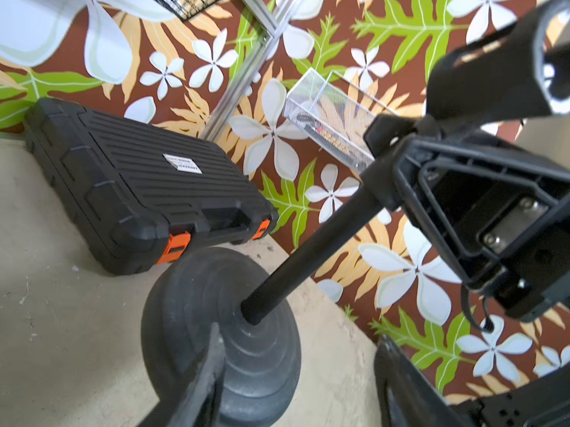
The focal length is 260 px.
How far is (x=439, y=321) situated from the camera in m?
0.614

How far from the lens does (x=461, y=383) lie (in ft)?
2.009

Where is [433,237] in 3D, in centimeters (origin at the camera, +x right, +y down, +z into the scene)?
(7.4, 1.1, 12.3)

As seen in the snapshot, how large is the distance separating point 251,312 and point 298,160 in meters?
0.580

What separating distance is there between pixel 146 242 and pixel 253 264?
181 mm

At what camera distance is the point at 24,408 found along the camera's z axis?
0.218 metres

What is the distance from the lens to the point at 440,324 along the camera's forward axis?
61.4 centimetres

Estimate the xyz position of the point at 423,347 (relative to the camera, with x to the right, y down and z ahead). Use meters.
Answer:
(0.354, 0.317, 0.638)

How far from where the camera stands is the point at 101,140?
0.387 meters

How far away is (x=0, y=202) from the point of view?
0.322 meters

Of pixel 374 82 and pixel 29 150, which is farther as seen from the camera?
pixel 374 82

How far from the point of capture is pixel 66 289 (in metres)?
0.296

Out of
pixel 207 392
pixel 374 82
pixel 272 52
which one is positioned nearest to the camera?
pixel 207 392

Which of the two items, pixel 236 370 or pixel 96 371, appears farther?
pixel 96 371

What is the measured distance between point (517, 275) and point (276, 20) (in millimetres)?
737

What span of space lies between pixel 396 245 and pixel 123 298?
0.564 meters

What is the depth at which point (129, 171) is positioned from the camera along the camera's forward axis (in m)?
0.375
